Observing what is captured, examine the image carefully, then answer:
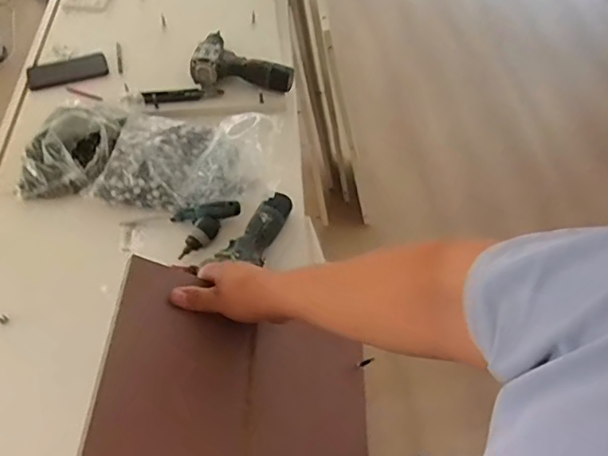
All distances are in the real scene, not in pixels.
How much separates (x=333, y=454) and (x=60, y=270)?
54.0 centimetres

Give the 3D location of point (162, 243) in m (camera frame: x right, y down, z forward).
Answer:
(-0.240, 0.028, 0.916)

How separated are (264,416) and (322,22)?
1013 millimetres

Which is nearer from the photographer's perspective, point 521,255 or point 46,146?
point 521,255

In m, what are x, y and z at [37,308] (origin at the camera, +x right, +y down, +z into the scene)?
(-0.421, 0.128, 0.850)

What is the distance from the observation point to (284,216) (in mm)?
915

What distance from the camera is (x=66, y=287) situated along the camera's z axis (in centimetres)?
87.6

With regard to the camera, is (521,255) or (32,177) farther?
(32,177)

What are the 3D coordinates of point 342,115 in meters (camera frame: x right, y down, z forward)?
(0.129, -0.373, 1.785)

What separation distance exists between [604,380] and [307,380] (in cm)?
55.3

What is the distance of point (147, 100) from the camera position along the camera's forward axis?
3.620 feet

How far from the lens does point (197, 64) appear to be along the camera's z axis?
1.121 meters

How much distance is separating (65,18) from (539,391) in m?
1.481

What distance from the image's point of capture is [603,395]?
22.3 cm

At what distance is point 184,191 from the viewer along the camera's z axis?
954 mm

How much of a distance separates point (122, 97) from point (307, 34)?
66.1 centimetres

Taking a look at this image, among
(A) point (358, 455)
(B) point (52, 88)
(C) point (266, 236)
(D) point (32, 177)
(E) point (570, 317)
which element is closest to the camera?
(E) point (570, 317)

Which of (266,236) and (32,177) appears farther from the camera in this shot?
(32,177)

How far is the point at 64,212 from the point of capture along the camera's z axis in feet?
3.196

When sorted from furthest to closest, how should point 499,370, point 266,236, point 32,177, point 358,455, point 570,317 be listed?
point 32,177
point 266,236
point 358,455
point 499,370
point 570,317

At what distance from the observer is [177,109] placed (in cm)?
111.4

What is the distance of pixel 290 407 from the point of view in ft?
2.418

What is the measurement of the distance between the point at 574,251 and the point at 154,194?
0.775 meters
